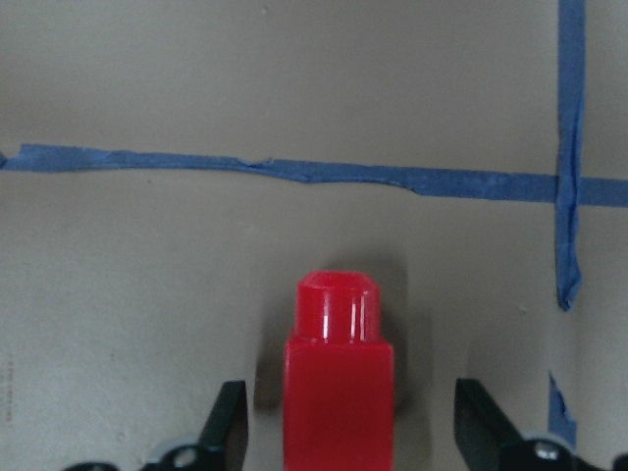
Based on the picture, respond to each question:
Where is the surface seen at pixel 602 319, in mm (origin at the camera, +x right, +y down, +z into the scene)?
(102, 30, 162)

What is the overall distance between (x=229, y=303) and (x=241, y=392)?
0.106 feet

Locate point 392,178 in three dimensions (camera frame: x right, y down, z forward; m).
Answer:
(0.028, -0.021, 0.164)

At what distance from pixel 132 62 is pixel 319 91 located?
6.8cm

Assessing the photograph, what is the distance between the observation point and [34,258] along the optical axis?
161 millimetres

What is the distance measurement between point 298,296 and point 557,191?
0.101m

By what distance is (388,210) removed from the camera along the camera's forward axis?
6.43 inches

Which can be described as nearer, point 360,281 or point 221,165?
point 360,281

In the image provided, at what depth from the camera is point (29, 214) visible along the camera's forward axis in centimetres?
16.2

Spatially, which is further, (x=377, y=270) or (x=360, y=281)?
(x=377, y=270)

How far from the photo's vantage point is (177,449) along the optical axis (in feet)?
0.351

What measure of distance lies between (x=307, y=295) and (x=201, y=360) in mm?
50

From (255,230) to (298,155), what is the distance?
31 millimetres

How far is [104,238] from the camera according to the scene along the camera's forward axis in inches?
6.37

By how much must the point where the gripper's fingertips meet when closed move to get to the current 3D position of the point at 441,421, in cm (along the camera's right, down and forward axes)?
(3.2, 0.8, 0.0)

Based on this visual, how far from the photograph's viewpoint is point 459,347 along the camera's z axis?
0.529ft

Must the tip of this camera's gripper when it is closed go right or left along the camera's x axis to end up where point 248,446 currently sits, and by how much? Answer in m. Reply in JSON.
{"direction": "left", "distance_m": 0.035}

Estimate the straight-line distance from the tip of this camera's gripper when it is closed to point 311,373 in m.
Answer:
0.039

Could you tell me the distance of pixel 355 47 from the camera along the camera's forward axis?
166 millimetres

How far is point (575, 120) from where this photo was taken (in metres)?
0.165

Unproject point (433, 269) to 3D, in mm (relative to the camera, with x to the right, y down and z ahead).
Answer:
(42, 12, 162)

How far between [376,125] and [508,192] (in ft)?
0.175

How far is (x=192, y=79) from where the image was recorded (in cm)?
16.4

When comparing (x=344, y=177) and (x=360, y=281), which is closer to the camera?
(x=360, y=281)
